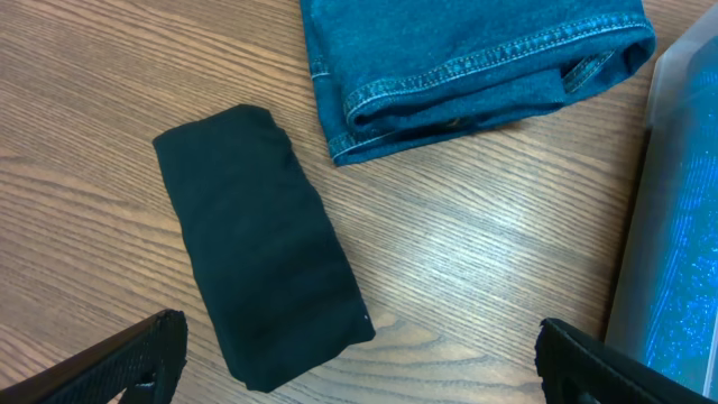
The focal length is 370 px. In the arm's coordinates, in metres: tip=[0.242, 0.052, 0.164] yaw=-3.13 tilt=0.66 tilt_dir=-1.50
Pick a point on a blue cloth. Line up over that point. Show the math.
Blue cloth: at (434, 69)
Where the gripper would land: (370, 298)
Offset right in the picture: about 0.041 m
Offset up in the picture: about 0.138 m
Picture right, in the arm's axes = (cos(yaw), sin(yaw)) = (cos(-3.13), sin(-3.13)) = (-1.000, -0.012)
Picture up, in the arm's axes = (-sin(yaw), cos(yaw)) = (0.012, -1.000)
Move = offset right * picture right + offset up * picture up = 0.041 * (-1.000, -0.012) + 0.138 * (0.012, -1.000) = (-0.039, -0.138) m
New position = tip + move = (0.242, 0.052) + (-0.039, -0.138) = (0.203, -0.086) m
Length of the move = sqrt((-0.039)^2 + (-0.138)^2) = 0.143 m
Lined up already (within 0.02 m)? 0.143 >= 0.02, so no
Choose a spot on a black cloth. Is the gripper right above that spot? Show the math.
Black cloth: at (270, 265)
Where the gripper would land: (370, 298)
Offset right in the picture: about -0.065 m
Offset up in the picture: about 0.022 m
Picture right, in the arm's axes = (cos(yaw), sin(yaw)) = (cos(-3.13), sin(-3.13)) = (-1.000, -0.012)
Picture up, in the arm's axes = (-sin(yaw), cos(yaw)) = (0.012, -1.000)
Move = offset right * picture right + offset up * picture up = -0.065 * (-1.000, -0.012) + 0.022 * (0.012, -1.000) = (0.065, -0.021) m
New position = tip + move = (0.242, 0.052) + (0.065, -0.021) = (0.307, 0.031) m
Length of the move = sqrt(0.065^2 + (-0.021)^2) = 0.068 m
Lined up (within 0.02 m)? 0.068 >= 0.02, so no
